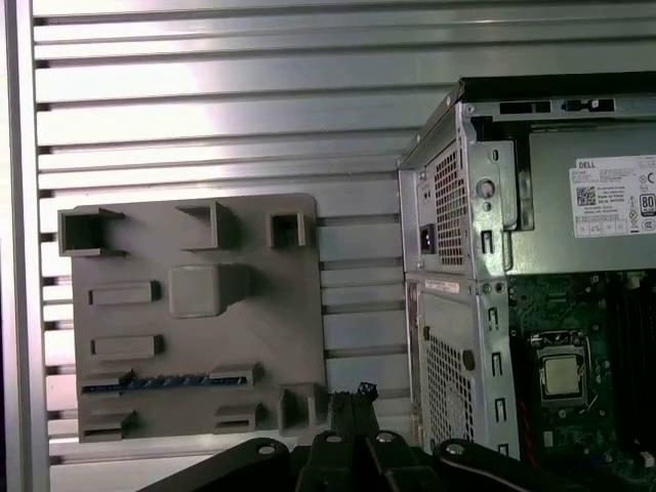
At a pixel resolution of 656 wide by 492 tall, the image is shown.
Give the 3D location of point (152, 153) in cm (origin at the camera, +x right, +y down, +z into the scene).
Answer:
(-15.9, -9.0, 36.9)

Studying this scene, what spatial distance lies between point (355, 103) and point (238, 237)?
0.163m

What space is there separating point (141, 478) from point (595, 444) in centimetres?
40.2

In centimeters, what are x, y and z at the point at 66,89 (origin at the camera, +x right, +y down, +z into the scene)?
(-23.9, -14.9, 36.8)

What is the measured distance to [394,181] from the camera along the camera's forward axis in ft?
1.221

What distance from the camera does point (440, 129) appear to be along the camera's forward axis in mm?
253

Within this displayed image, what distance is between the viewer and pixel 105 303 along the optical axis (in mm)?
358

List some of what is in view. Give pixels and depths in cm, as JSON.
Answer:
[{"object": "grey fixture", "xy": [277, 328], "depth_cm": 36.1}, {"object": "computer case", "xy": [451, 338], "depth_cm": 23.9}]

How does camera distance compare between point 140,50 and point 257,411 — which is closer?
point 257,411

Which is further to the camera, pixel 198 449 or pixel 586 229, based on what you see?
pixel 198 449

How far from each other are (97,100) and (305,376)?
314 mm

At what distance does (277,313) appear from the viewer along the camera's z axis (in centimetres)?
36.2

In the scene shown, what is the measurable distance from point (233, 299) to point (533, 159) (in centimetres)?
20.5

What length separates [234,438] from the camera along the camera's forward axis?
35.8cm

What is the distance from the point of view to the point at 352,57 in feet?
1.229

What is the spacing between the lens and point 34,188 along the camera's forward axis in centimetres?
36.6

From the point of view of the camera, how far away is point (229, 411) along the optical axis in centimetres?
34.2

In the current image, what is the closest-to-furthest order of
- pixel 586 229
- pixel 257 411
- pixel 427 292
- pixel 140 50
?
1. pixel 586 229
2. pixel 427 292
3. pixel 257 411
4. pixel 140 50
